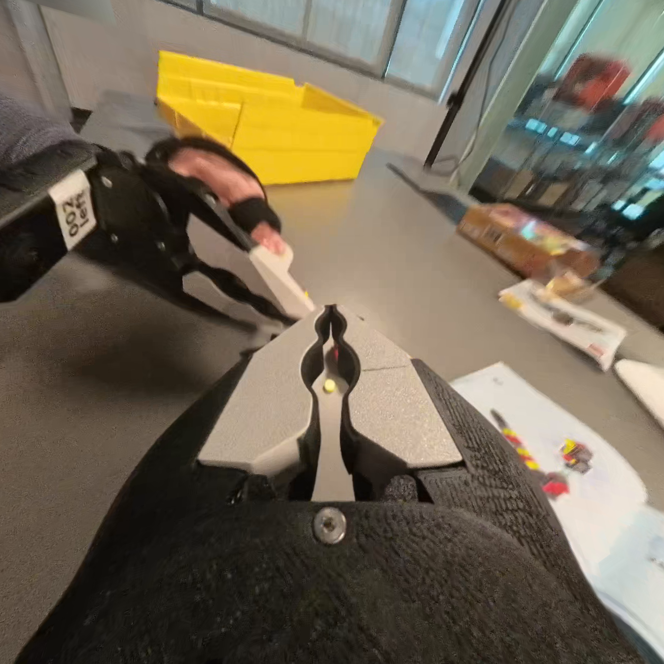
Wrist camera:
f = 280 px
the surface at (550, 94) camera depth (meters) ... 2.788
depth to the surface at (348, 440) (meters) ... 0.077
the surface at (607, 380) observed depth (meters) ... 0.304
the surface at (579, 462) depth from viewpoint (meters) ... 0.200
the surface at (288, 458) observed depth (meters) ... 0.069
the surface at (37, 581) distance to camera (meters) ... 0.111
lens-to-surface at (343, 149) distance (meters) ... 0.473
